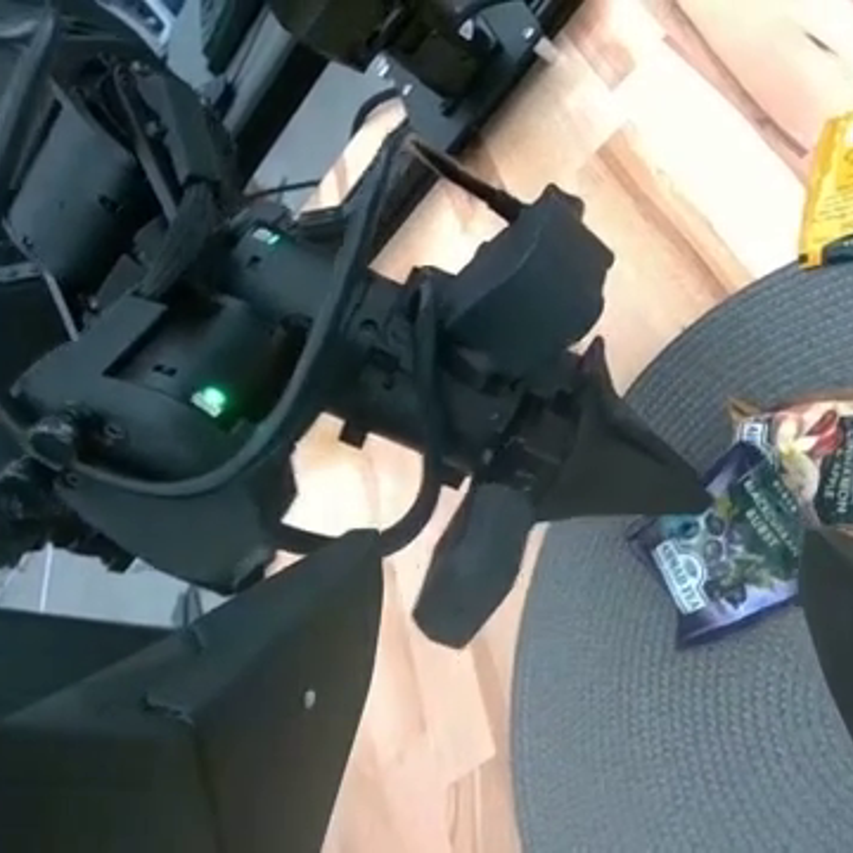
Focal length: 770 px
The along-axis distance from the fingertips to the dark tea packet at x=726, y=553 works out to 0.183 m.
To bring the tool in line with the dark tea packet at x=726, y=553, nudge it right.
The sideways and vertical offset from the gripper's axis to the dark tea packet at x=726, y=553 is 0.072 m right and 0.103 m down.
